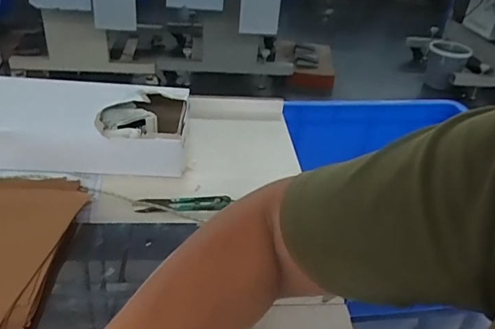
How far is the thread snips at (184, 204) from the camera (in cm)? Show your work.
Opposite edges: (135, 205), (233, 200)
Real size ≈ 11.1 cm
Apparent size = √((233 - 135)² + (205 - 200)²) = 98 px
Focal length ≈ 450 px
Distance from the camera = focal length × real size / apparent size = 450 × 11.1 / 98 = 51.0 cm
